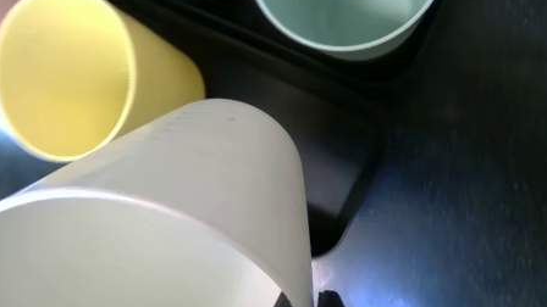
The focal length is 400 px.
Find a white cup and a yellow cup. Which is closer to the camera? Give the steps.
White cup: pixel (116, 274), depth ≈ 12.3 cm
Yellow cup: pixel (88, 76), depth ≈ 19.9 cm
Comparison: 12.3 < 19.9
Closer: white cup
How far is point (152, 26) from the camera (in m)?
0.24
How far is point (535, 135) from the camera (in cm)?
20.3
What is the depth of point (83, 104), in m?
0.20
